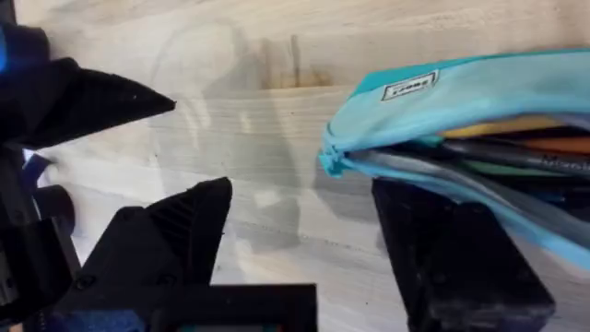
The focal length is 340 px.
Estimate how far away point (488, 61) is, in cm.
18.7
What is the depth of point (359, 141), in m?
0.203
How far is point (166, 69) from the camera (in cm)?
39.5
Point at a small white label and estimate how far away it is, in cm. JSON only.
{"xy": [410, 86], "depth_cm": 21.0}
